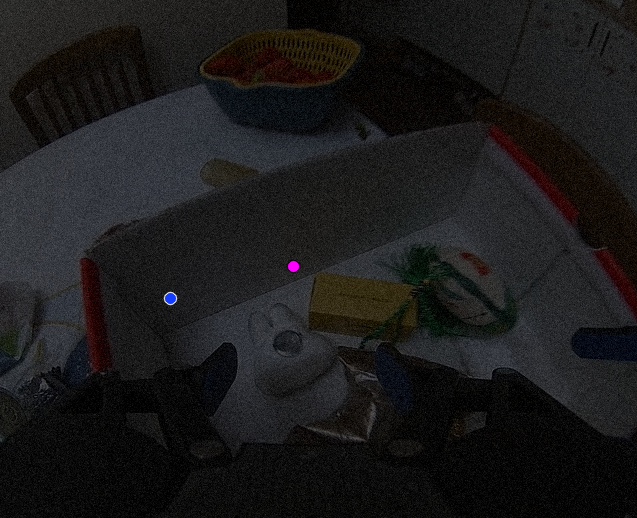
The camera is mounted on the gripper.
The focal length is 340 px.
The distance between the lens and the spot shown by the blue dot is 20.4 cm.
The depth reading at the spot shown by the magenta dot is 24.6 cm.
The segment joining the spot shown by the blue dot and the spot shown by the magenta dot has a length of 9.1 cm.
